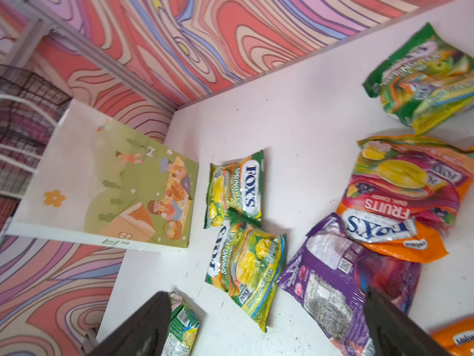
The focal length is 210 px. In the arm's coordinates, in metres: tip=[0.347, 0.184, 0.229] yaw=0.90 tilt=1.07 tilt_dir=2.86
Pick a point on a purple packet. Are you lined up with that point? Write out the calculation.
Purple packet: at (338, 275)
Where the gripper would land, going straight down: (351, 299)
Offset right in the image ≈ -0.010 m
Offset up in the image ≈ 0.023 m
Image right, in the arm's axes = (cos(yaw), sin(yaw)) = (cos(0.90), sin(0.90)) = (0.622, 0.783)
Image up, in the arm's axes = (-sin(yaw), cos(yaw)) = (-0.783, 0.622)
Move = offset right × image right + offset up × image up = -0.010 × (0.622, 0.783) + 0.023 × (-0.783, 0.622) = (-0.024, 0.006) m
New position = tip + move = (0.347, 0.184) + (-0.024, 0.006) = (0.323, 0.190) m
Length of the move = √((-0.024)² + 0.006²) = 0.025 m
Lined up (within 0.02 m)? 0.025 ≥ 0.02, so no
